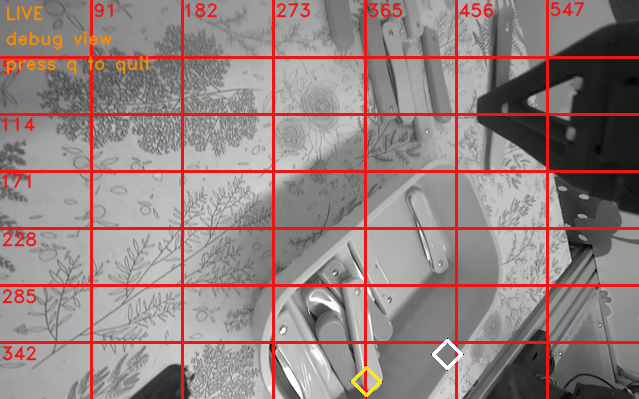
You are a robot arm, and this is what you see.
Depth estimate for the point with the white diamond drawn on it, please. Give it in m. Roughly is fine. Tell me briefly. I'd estimate 0.29 metres.
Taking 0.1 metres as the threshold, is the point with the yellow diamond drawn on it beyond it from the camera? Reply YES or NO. YES
